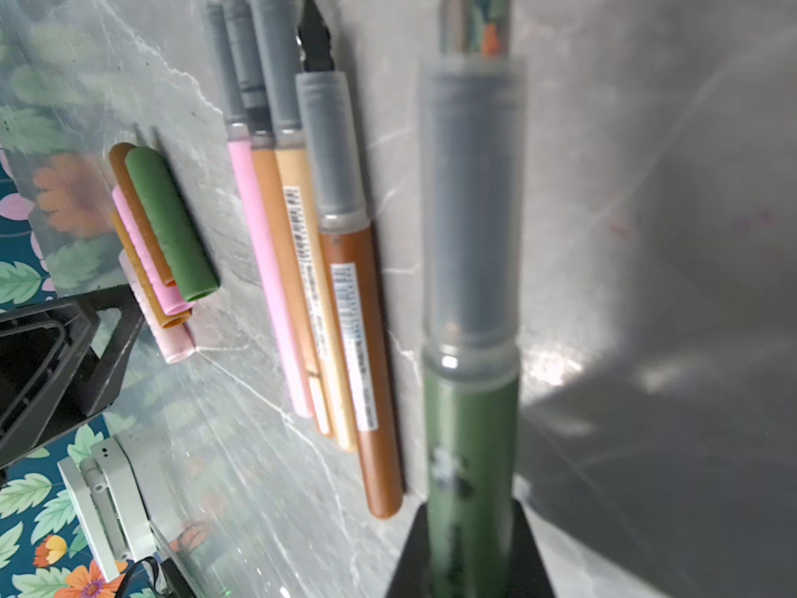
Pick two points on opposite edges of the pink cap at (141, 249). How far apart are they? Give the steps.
Physical size: about 5.5 cm
Edge pixels: (117, 209), (180, 311)
Apparent size = sqrt((180 - 117)^2 + (311 - 209)^2) = 120 px
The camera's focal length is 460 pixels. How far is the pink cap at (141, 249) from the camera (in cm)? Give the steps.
Distance = focal length * physical size / apparent size = 460 * 5.5 / 120 = 21.1 cm
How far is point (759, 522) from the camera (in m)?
0.068
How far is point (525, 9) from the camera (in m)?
0.069
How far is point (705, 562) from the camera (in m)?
0.076
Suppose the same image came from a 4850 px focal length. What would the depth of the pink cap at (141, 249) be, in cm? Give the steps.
Distance = focal length * physical size / apparent size = 4850 * 5.5 / 120 = 222.3 cm
